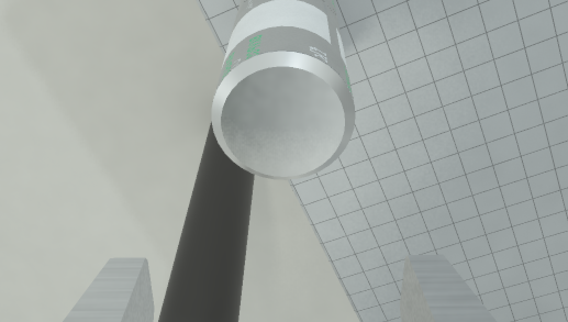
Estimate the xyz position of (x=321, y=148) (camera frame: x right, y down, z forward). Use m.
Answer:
(0.014, -0.004, 0.221)

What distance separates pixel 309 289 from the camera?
1.279m

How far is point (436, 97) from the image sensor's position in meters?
0.356

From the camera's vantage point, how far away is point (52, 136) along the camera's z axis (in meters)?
1.097

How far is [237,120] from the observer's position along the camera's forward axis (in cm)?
21.6

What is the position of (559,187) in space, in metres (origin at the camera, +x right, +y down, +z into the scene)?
(0.176, 0.017, 0.387)

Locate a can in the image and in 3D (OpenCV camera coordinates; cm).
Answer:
(285,79), at (0.0, -2.8, 20.7)

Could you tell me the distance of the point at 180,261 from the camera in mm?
714

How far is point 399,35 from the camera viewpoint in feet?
1.106

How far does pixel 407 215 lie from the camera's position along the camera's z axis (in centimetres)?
40.1

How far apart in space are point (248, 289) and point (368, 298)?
0.872 meters

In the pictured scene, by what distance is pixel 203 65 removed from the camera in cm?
102.0
